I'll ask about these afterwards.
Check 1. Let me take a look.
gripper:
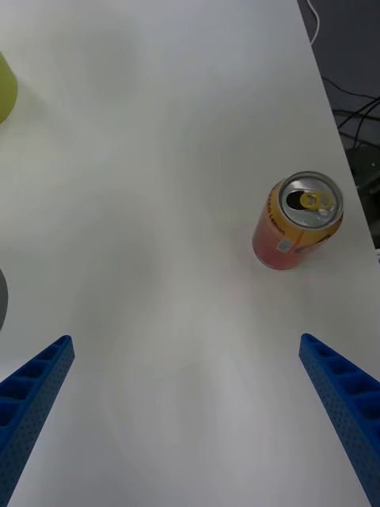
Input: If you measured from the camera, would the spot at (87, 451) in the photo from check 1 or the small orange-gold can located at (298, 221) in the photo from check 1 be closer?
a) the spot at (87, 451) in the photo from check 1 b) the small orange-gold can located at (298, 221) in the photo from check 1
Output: b)
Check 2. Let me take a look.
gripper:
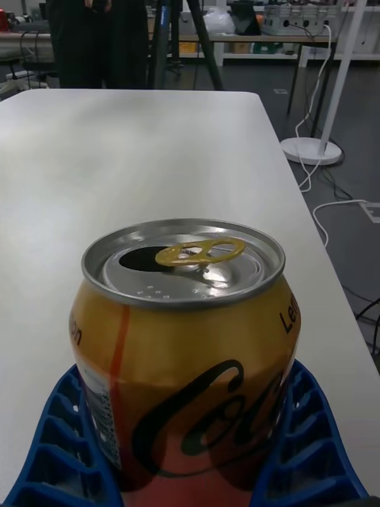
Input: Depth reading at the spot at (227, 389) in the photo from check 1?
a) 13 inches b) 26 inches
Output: a)
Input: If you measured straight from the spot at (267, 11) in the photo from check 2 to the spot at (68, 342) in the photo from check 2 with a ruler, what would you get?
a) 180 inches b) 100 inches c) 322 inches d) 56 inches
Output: b)
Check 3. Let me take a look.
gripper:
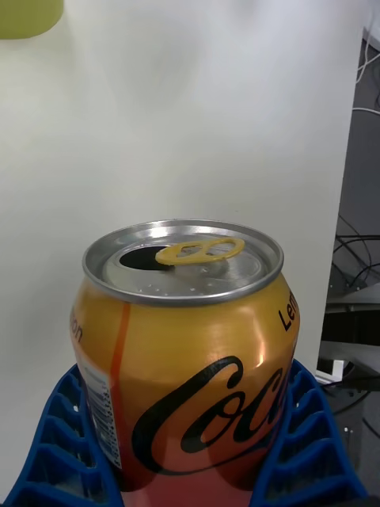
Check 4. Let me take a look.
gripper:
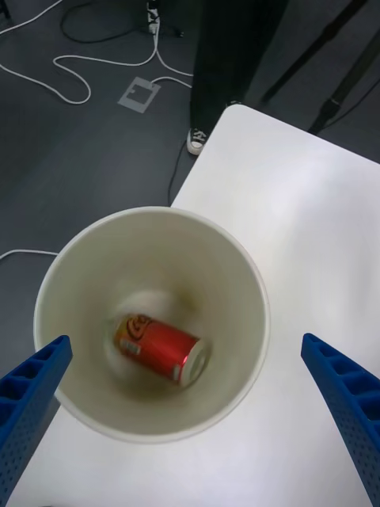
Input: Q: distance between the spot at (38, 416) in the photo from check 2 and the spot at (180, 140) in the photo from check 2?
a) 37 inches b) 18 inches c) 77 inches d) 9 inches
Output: b)
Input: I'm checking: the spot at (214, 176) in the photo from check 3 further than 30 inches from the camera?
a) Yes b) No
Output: b)
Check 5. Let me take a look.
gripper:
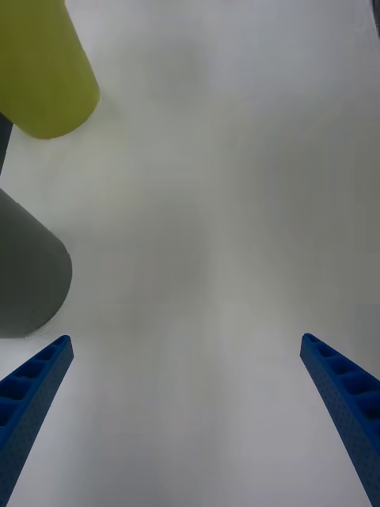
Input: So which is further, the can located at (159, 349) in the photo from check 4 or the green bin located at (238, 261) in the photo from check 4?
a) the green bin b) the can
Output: b)
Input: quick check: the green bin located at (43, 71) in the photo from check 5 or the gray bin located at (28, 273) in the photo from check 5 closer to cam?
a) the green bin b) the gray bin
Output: b)
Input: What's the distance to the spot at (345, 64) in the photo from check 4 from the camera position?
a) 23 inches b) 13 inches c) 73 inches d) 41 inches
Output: c)
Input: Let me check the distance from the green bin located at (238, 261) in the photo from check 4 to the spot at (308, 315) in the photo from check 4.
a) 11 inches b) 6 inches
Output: a)
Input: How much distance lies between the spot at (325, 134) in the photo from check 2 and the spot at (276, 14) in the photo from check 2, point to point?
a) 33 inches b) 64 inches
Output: a)
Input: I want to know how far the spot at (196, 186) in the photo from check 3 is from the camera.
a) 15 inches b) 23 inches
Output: a)
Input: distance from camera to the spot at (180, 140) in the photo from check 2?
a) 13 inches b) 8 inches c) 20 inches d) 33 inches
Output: c)
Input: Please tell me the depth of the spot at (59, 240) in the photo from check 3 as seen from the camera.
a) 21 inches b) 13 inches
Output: b)
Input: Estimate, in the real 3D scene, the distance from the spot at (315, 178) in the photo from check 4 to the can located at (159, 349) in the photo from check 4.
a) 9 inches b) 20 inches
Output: b)
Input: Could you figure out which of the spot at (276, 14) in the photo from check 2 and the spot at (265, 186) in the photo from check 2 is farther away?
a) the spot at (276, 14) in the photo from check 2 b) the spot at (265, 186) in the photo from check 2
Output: a)
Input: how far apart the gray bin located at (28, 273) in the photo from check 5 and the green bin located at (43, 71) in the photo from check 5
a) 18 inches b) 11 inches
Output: b)
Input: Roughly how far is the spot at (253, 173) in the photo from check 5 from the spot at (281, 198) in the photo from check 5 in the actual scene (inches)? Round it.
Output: 2 inches.
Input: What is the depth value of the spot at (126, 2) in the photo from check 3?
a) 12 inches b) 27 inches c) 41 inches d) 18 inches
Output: d)
